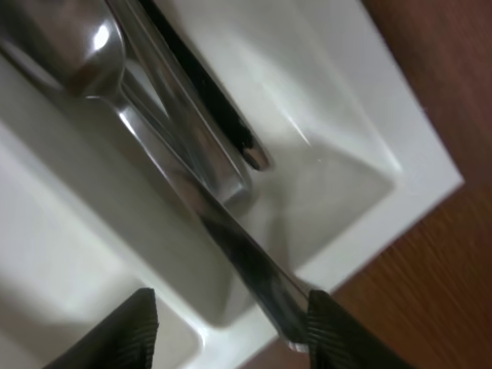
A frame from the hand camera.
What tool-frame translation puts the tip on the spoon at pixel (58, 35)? 6.2 cm to the left, then 7.0 cm up, then 6.0 cm forward
